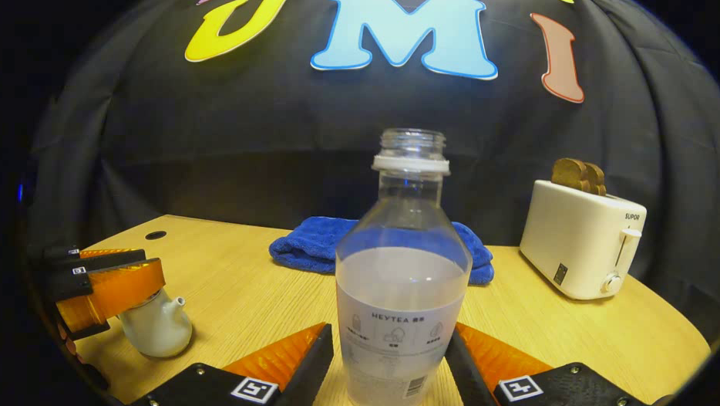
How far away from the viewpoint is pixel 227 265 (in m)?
0.325

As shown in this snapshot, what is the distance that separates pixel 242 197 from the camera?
0.493 meters

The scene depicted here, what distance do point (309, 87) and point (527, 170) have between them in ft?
1.513

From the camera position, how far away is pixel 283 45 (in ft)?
1.297

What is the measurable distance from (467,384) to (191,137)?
663 millimetres

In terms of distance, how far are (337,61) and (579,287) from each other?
57.3cm

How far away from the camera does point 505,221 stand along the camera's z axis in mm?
434

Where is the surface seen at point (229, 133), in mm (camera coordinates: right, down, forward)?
(-281, -172, 452)

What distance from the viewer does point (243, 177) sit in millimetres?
476

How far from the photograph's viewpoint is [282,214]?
0.489m

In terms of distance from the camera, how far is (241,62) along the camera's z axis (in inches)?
16.15

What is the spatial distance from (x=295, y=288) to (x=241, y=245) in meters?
0.189

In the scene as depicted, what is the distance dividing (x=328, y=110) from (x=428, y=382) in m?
0.451

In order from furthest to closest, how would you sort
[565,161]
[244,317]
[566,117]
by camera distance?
[566,117], [565,161], [244,317]

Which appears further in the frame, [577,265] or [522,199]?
[522,199]

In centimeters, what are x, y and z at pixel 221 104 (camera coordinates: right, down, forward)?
(-31.0, -24.9, 43.8)

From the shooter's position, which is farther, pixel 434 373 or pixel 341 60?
pixel 341 60

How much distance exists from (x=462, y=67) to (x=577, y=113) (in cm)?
30.5

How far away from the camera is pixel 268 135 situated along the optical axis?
44.3 centimetres

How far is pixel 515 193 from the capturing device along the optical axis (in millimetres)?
419

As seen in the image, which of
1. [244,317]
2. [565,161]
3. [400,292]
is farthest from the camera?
[565,161]

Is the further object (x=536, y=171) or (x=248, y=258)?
(x=536, y=171)

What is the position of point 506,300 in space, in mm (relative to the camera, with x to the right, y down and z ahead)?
(181, 137, 245)
